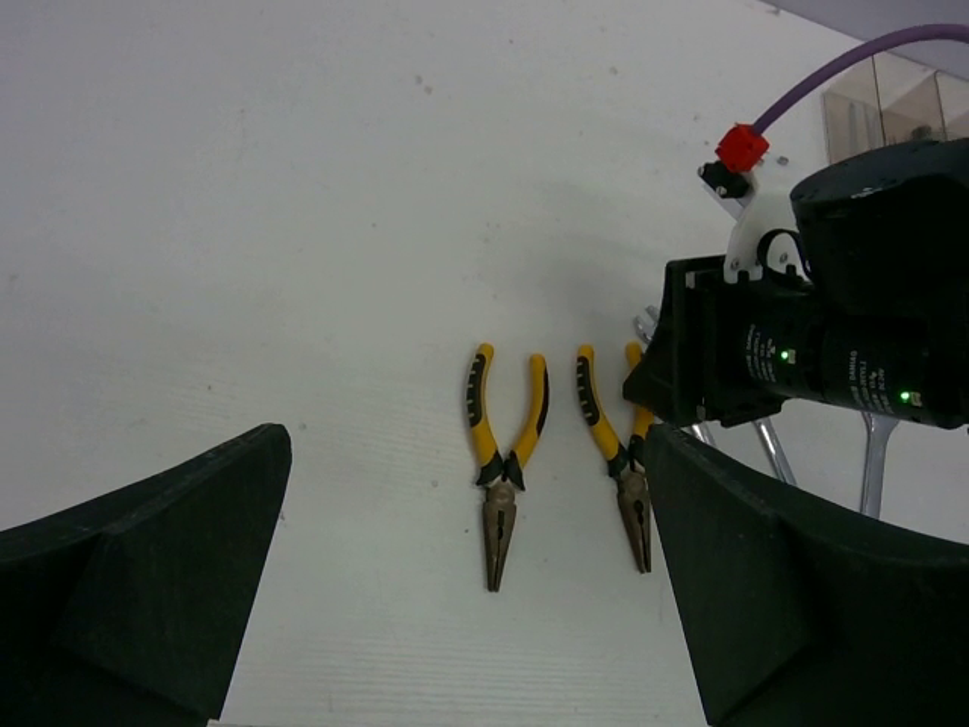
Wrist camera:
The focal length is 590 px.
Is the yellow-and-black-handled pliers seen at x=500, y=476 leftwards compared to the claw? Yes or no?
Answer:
No
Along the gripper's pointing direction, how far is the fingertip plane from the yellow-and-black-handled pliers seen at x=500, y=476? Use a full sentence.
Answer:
Measured along the approach axis, the fingertips are short of the yellow-and-black-handled pliers seen at x=500, y=476 by 11 centimeters.
